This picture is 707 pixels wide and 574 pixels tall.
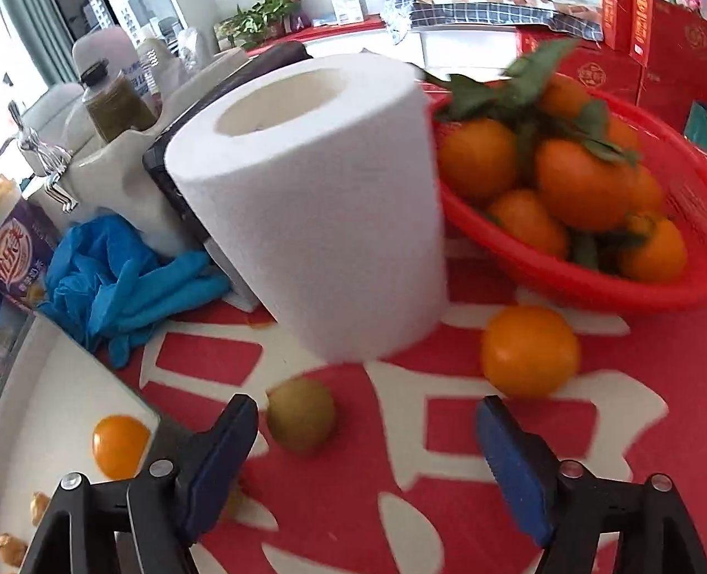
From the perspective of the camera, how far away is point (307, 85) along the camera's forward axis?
0.090m

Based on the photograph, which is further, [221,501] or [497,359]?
[497,359]

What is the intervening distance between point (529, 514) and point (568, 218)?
3.75 inches

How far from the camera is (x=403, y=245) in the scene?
98 millimetres

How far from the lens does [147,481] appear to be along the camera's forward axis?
61mm

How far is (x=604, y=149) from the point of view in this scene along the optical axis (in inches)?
3.38

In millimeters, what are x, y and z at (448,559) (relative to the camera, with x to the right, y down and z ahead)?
(32, 92, 85)

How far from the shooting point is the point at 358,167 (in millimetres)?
73

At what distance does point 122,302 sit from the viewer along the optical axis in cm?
15.1

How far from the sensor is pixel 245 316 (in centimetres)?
16.8

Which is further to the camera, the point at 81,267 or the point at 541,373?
the point at 81,267

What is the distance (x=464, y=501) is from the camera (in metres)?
0.097

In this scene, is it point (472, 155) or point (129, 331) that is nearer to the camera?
point (472, 155)

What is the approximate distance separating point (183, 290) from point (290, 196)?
0.120 meters

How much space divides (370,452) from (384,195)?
90mm

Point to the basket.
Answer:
(705,240)

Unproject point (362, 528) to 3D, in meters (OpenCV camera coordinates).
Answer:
(0.003, 0.085, 0.099)

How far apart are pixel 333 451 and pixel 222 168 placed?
104mm
